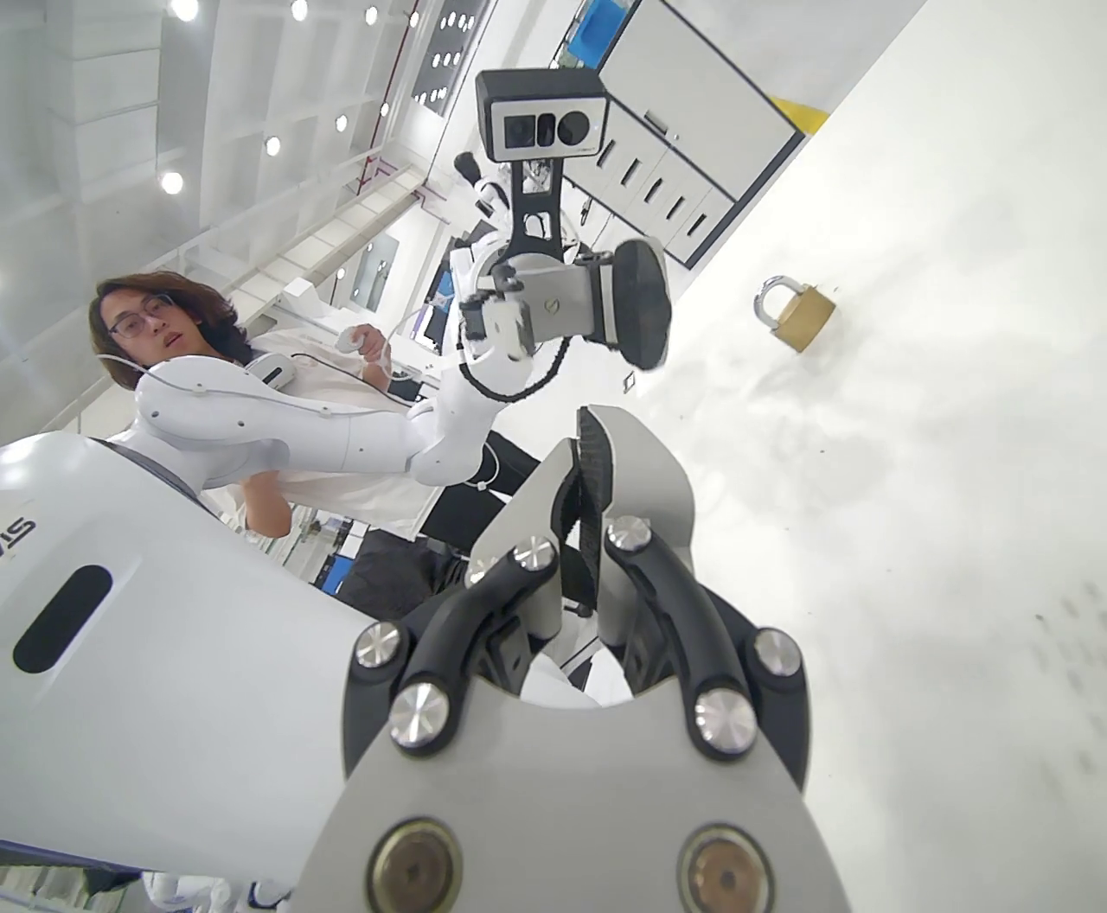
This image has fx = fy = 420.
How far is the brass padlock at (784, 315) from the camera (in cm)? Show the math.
Real size ≈ 4.5 cm
Edges: (772, 333), (808, 284)
Apparent size = √((808 - 772)² + (333 - 284)²) = 61 px
Depth = focal length · real size / apparent size = 420 · 4.5 / 61 = 31.0 cm
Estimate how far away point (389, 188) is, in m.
5.617
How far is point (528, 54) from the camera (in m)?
4.860
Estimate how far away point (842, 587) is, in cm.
22.8
